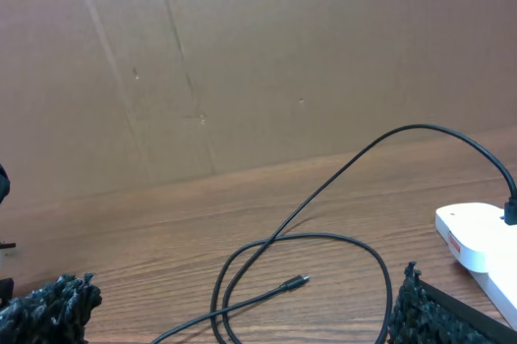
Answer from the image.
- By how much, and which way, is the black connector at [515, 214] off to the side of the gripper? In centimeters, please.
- The off-center distance of the black connector at [515, 214] from the gripper centerline is 22.2 centimeters right.
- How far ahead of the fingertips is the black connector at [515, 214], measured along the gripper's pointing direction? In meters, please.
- The fingertips would draw even with the black connector at [515, 214] after a forward move of 0.153 meters.
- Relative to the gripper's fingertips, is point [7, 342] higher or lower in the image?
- In the image, point [7, 342] appears lower than the gripper's fingertips.
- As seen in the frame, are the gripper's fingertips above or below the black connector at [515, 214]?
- In the frame, the gripper's fingertips are below the black connector at [515, 214].
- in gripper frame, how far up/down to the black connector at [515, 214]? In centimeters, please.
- The up/down move of the end effector in its own frame that lines it up with the black connector at [515, 214] is 6.6 centimeters down.
